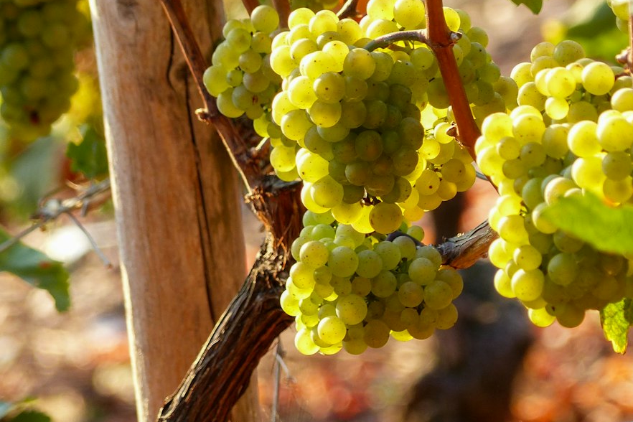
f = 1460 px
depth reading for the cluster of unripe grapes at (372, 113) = 724 mm
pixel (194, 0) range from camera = 1102 mm
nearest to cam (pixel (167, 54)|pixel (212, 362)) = pixel (212, 362)
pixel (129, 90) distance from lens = 1081 mm
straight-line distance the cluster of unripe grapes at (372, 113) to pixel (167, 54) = 397 mm
